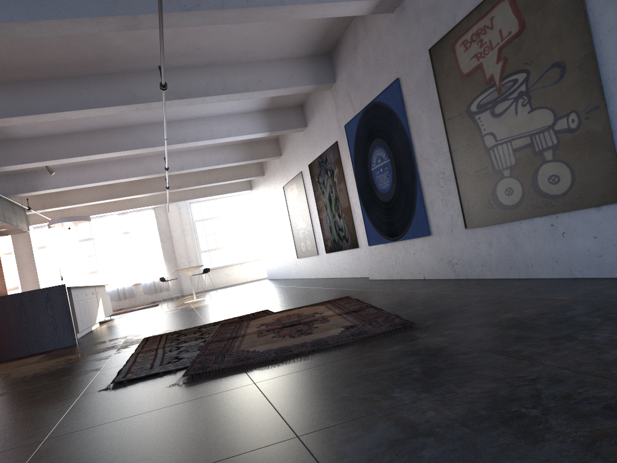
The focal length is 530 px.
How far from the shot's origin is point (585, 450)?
144cm

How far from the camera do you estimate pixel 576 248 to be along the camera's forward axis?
4552 millimetres

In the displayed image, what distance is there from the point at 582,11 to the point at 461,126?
1932 millimetres

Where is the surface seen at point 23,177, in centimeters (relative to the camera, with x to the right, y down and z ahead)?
(-747, -159, 1297)

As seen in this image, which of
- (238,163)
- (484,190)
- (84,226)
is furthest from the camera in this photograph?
(84,226)

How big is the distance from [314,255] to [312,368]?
1040 cm

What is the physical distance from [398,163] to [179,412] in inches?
213

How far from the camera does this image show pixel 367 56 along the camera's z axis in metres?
7.79

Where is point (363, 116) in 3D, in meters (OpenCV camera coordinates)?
(0.50, -1.98, 8.34)

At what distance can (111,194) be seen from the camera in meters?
16.2

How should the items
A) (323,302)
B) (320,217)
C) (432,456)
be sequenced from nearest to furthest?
(432,456)
(323,302)
(320,217)

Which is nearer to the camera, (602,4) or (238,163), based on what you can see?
(602,4)

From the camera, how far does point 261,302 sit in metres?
9.10

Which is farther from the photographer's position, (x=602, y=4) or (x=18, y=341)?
(x=18, y=341)

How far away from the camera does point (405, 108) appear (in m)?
7.00

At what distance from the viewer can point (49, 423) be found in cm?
311

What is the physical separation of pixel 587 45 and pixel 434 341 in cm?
260

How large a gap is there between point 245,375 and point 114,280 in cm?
1960

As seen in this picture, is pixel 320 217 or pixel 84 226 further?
pixel 84 226

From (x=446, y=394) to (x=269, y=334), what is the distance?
279cm

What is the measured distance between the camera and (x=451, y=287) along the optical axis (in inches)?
228

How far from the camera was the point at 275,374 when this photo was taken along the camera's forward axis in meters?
3.19

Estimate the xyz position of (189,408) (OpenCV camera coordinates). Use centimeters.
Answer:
(-74, 86, 279)
